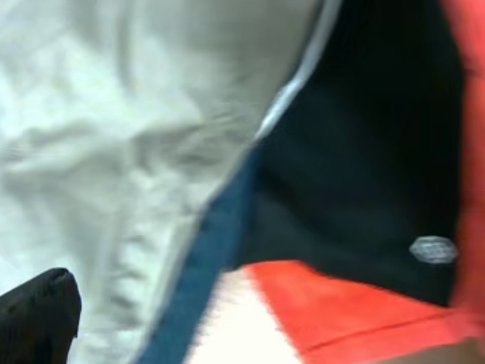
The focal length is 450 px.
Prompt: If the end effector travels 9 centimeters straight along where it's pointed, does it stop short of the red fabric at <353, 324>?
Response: yes

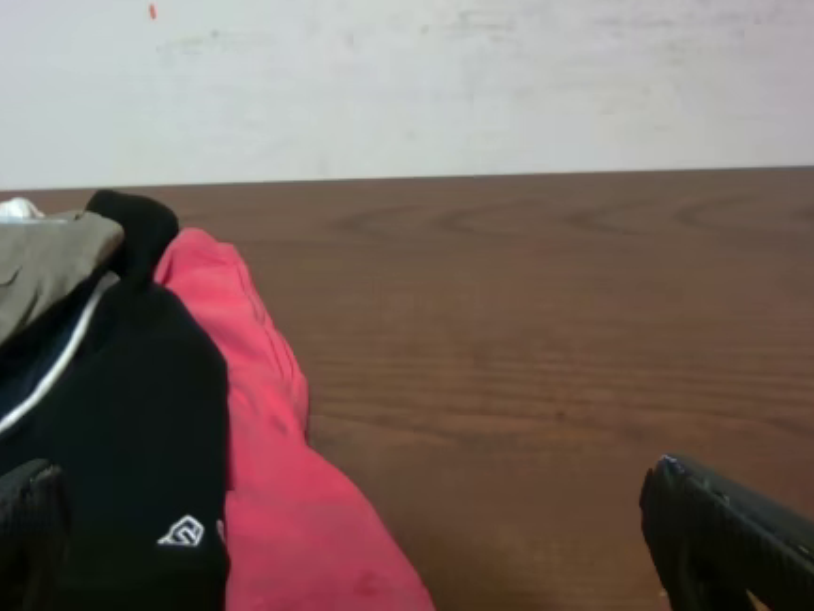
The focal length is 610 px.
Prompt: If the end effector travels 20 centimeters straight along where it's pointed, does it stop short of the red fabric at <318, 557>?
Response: no

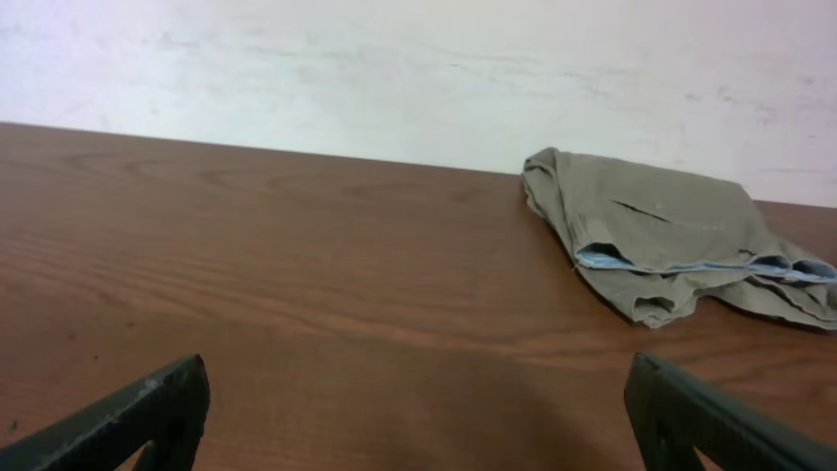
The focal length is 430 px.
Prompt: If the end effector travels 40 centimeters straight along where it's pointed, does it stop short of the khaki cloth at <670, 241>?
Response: no

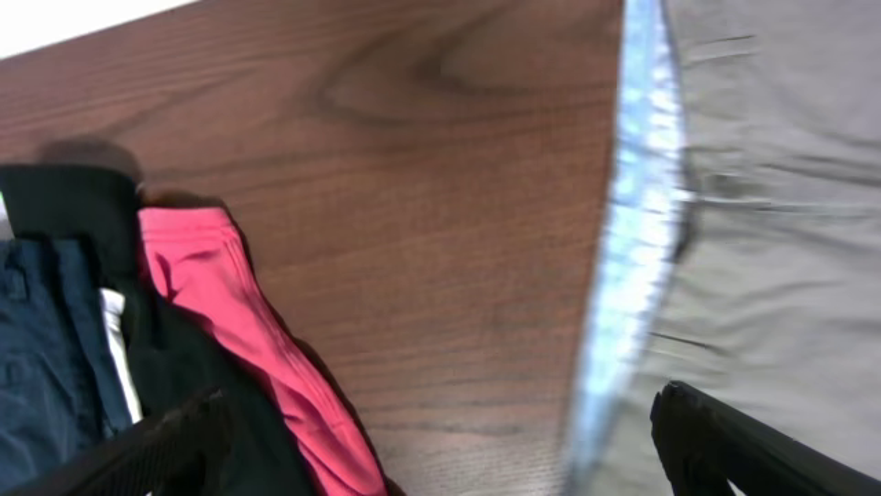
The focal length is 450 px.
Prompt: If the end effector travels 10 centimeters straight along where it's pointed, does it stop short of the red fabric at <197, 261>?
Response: yes

